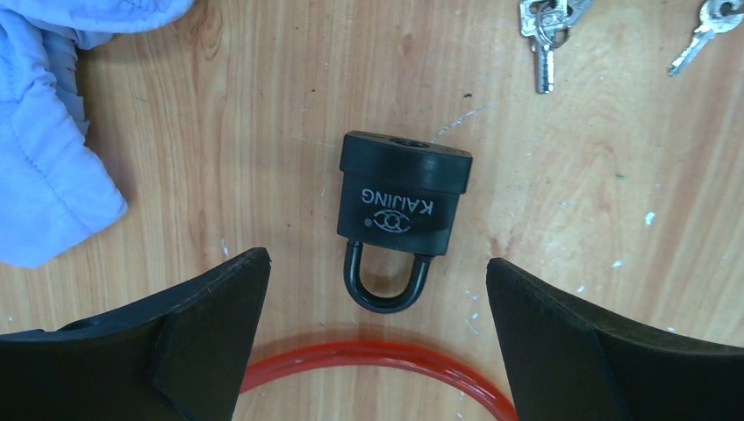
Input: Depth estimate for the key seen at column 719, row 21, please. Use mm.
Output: roughly 155 millimetres
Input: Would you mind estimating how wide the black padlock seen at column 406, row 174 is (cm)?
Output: roughly 5.0 centimetres
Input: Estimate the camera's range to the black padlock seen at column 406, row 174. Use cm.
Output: roughly 16.2 centimetres
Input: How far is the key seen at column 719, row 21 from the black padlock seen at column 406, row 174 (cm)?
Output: roughly 14.4 centimetres
